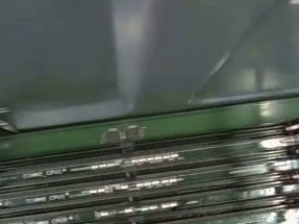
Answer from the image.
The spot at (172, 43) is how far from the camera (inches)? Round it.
approximately 4 inches
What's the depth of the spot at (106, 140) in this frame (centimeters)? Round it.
approximately 17 centimeters
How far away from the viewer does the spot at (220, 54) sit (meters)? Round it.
approximately 0.11 meters
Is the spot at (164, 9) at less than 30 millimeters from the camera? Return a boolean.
false
